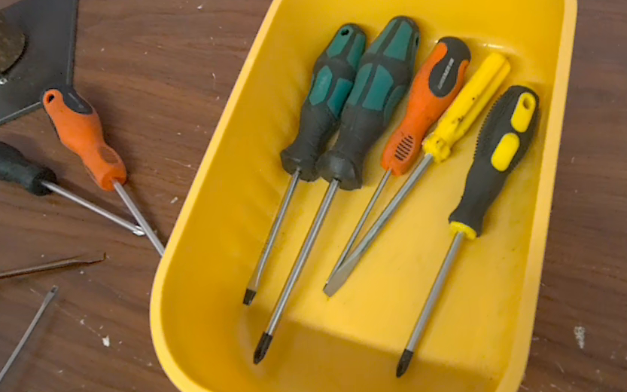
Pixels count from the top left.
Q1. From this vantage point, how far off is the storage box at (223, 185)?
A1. 27.5 centimeters

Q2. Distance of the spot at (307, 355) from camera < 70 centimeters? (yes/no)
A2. yes

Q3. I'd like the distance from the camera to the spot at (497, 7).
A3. 28.5 centimeters

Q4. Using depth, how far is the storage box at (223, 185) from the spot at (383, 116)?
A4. 9.8 centimeters

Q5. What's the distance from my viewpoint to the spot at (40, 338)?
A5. 34.1 centimeters

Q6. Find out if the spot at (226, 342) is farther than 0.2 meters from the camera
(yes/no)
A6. yes

